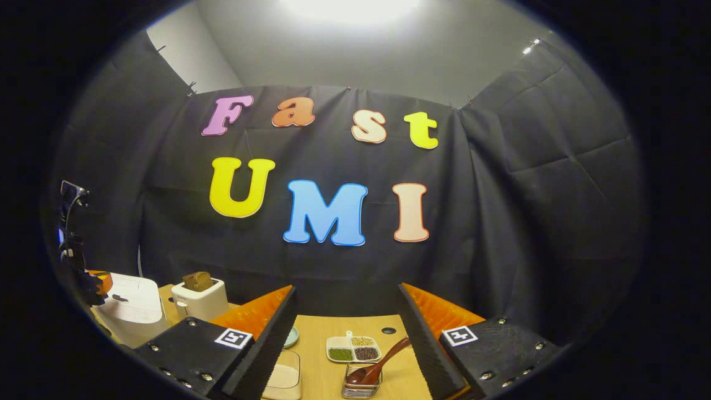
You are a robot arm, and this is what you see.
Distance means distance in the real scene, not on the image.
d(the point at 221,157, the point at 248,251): 534 millimetres
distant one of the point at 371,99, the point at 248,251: the point at 371,99
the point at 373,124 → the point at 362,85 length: 1226 millimetres
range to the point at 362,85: 1791 millimetres
